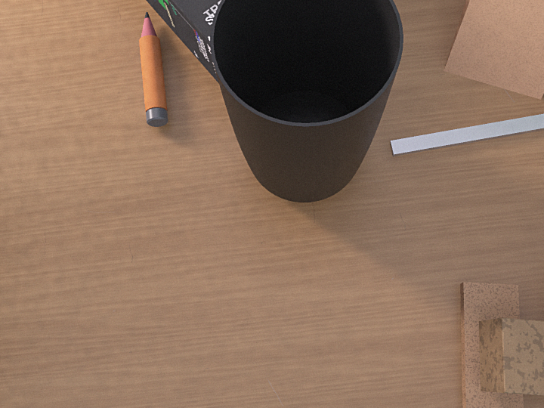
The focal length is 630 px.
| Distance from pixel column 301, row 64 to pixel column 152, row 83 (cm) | 11 cm |
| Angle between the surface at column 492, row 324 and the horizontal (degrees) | 80° |
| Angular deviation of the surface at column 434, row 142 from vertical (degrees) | 89° |
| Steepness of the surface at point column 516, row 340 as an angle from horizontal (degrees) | 10° |
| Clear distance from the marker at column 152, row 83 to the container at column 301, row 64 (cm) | 5 cm |
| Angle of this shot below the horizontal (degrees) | 74° |
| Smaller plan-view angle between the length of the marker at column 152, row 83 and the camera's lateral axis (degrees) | 82° |
